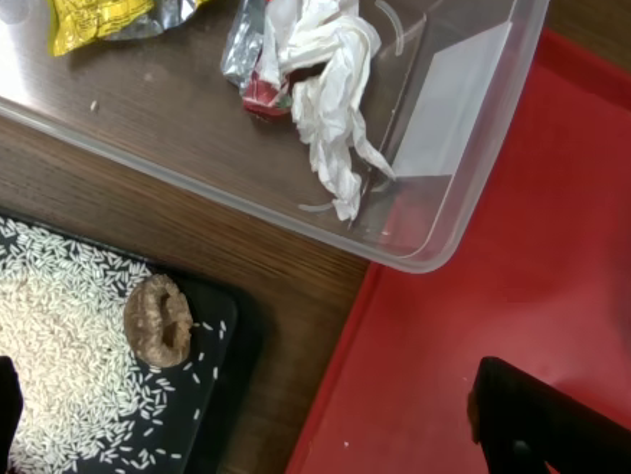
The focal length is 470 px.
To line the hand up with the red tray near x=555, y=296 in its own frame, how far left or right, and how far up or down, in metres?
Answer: The alignment correction needed for the red tray near x=555, y=296 in the gripper frame is 0.212 m right and 0.118 m down.
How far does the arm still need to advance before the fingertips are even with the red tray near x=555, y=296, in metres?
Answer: Only counting the approach direction, the red tray is forward of the fingertip plane by 0.193 m.
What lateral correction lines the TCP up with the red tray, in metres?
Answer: The left-right offset of the red tray with respect to the end effector is 0.212 m right.
